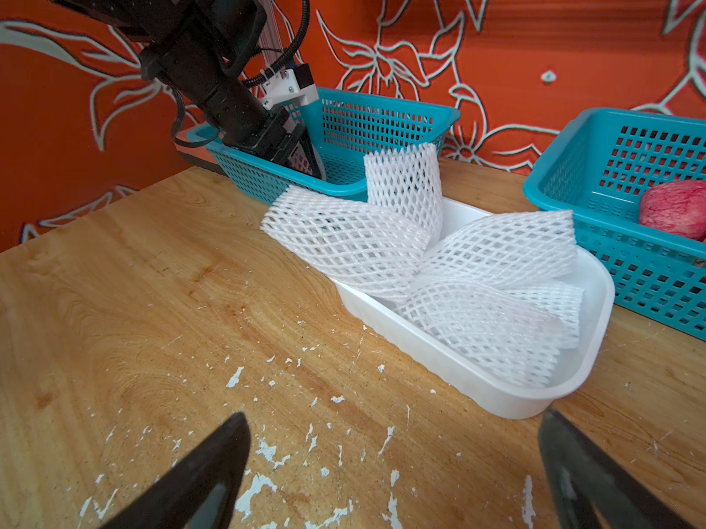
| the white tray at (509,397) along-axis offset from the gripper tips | 2.9 in. |
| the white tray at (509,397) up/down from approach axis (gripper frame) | 2.9 in down. |
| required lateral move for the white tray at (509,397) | Right. |
